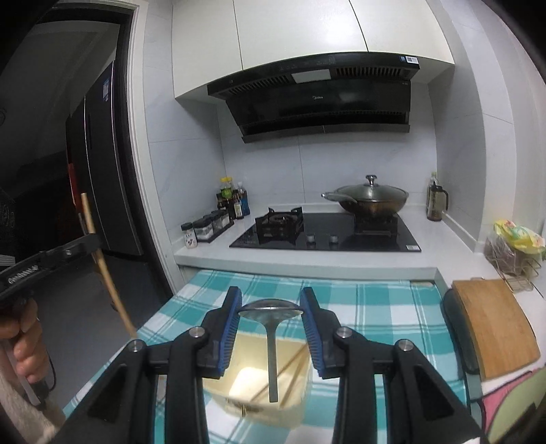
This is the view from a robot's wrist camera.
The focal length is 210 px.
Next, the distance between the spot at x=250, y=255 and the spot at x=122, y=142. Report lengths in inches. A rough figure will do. 29 in
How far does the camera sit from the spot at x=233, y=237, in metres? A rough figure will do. 0.98 m
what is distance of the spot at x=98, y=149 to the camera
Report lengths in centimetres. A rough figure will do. 76 cm
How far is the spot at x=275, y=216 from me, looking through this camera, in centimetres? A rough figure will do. 102 cm
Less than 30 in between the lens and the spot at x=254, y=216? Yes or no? no
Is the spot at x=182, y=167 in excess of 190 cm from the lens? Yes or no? no
